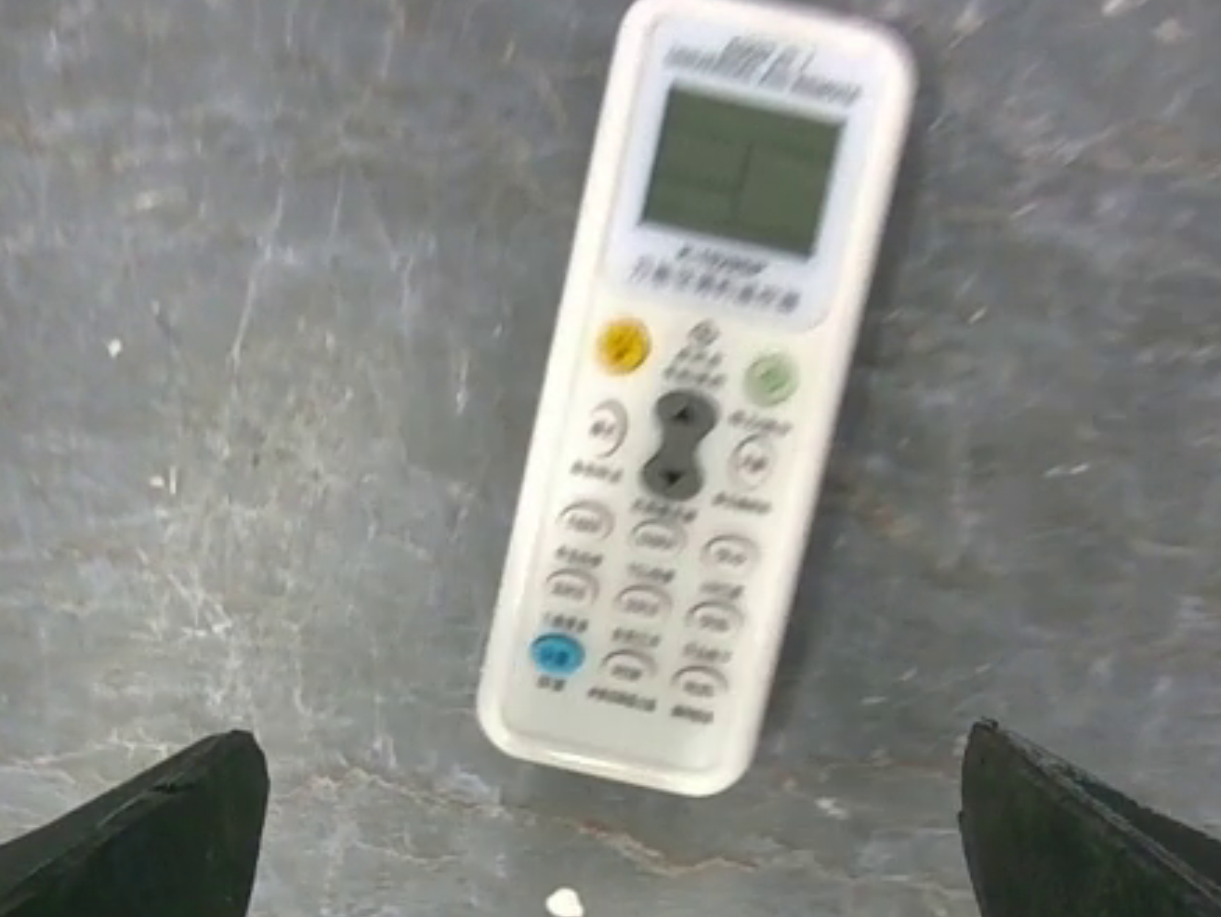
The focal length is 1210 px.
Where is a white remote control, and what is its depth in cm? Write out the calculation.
Position in the image: (759, 87)
Opposite edges: (549, 358), (835, 420)
Size in pixels = √((835 - 549)² + (420 - 358)²) = 293 px
True size ≈ 4.9 cm
Distance = focal length · true size / size in pixels = 1210 · 4.9 / 293 = 20.2 cm
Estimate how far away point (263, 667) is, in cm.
23.2
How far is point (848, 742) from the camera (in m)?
0.231
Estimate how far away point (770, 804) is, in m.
0.233
